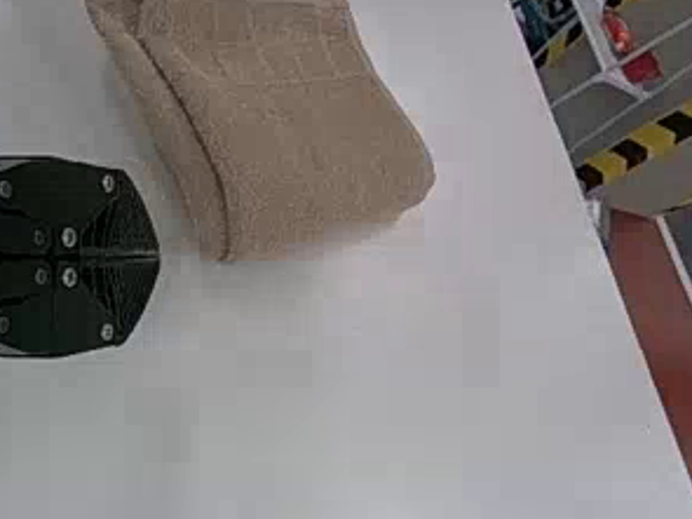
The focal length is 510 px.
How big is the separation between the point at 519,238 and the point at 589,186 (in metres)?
2.07

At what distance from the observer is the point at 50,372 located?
213 millimetres

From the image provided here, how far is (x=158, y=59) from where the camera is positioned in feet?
0.91

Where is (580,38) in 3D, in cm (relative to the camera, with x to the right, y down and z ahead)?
(105.7, -99.7, 231.0)

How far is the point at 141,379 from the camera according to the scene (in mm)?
233

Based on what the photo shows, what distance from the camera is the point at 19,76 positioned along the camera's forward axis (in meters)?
0.26

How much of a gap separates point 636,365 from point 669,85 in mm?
1936

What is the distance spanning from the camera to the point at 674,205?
8.710ft

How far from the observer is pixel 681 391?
2.24 meters

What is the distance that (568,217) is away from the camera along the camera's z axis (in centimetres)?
52.4

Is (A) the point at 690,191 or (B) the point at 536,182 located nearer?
(B) the point at 536,182

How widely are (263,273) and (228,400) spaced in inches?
2.97

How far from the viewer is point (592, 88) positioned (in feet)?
7.22

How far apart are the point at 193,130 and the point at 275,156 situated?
1.87 inches

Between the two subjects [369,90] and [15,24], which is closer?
[15,24]

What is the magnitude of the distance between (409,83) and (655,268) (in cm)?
262.0

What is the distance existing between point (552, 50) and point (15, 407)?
270.1 centimetres

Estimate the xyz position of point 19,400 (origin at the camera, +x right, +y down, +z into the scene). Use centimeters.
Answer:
(-13.4, 5.8, 20.3)

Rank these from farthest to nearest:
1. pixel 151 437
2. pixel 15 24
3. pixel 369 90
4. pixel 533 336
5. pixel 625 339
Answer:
pixel 625 339
pixel 533 336
pixel 369 90
pixel 15 24
pixel 151 437

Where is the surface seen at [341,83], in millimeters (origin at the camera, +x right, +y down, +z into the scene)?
(-4, -122, 351)

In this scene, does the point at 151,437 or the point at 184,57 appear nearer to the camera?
the point at 151,437

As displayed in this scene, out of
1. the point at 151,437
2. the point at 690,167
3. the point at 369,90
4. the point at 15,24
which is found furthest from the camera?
the point at 690,167

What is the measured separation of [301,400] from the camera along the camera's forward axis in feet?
0.90
